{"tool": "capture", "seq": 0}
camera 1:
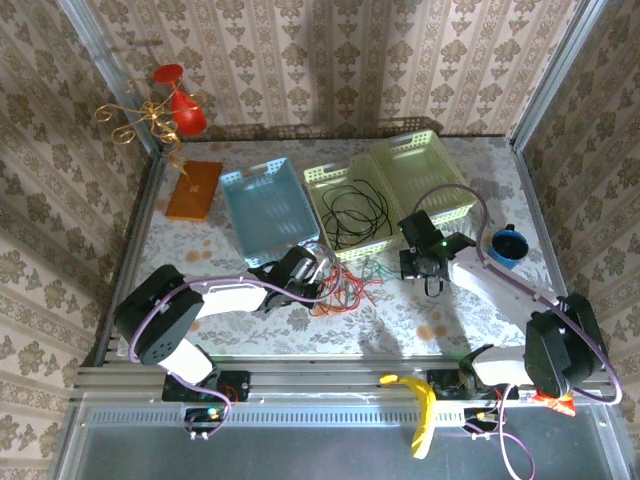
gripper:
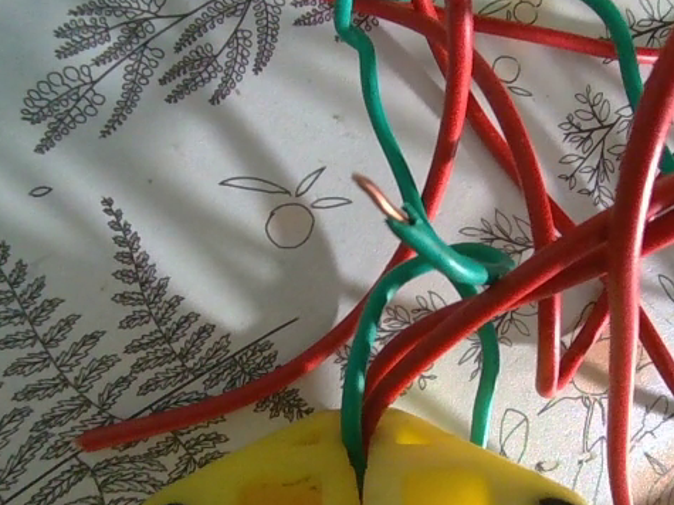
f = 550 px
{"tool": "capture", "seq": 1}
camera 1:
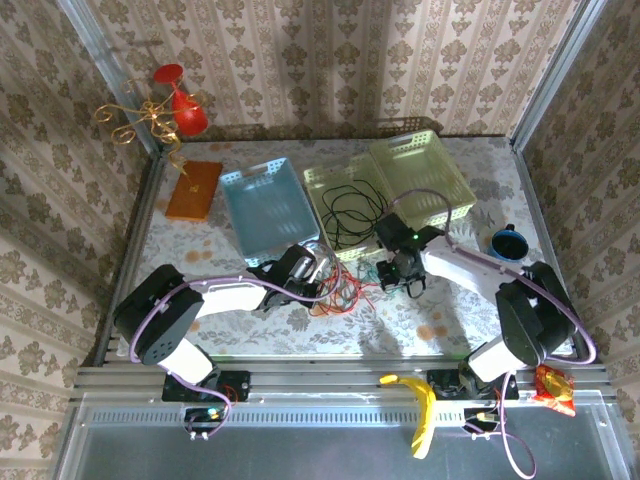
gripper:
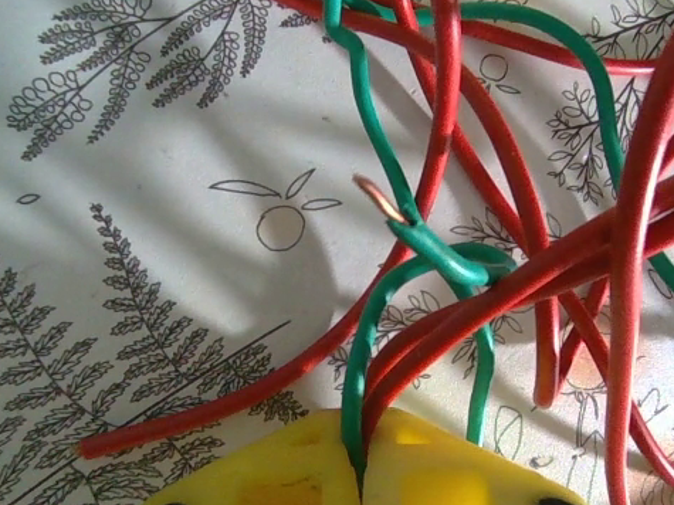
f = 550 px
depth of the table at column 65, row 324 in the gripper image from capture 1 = 9.0 centimetres
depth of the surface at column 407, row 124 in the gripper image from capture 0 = 10.1 centimetres
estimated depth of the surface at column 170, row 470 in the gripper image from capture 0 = 9.1 centimetres
